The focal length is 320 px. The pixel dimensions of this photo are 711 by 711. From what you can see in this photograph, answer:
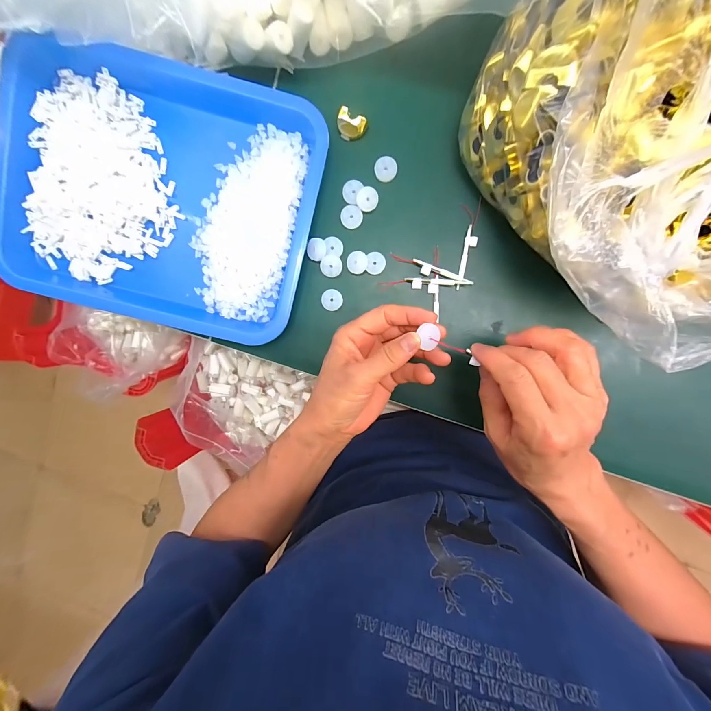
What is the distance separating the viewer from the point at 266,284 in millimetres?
317

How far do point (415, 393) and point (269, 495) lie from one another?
0.172m

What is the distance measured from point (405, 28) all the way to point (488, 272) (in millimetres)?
212

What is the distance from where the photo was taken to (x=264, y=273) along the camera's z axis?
0.314 m

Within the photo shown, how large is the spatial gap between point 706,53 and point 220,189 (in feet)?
1.140

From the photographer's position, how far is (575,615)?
182 millimetres

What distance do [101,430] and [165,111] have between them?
1502 millimetres

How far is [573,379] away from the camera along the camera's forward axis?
20.7 cm

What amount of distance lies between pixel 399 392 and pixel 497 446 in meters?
0.120

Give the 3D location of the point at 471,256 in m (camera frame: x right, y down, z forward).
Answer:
(0.109, -0.093, 0.300)

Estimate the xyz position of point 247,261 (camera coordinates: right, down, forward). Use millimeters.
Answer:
(-106, -91, 311)

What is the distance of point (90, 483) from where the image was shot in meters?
1.373

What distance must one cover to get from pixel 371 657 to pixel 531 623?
0.302 feet

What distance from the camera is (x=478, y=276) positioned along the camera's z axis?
0.994 feet

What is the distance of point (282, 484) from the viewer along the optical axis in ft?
0.944

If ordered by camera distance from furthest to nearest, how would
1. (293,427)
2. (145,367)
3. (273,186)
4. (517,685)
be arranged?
(145,367) → (273,186) → (293,427) → (517,685)

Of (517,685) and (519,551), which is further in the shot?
(519,551)

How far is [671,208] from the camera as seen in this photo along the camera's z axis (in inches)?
7.18

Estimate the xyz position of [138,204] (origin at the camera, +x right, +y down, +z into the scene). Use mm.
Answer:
(-202, -140, 296)

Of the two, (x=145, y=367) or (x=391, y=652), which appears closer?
(x=391, y=652)

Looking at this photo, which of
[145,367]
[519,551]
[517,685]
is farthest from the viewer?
[145,367]

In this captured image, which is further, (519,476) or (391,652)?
(519,476)

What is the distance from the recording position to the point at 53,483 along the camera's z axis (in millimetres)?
1289
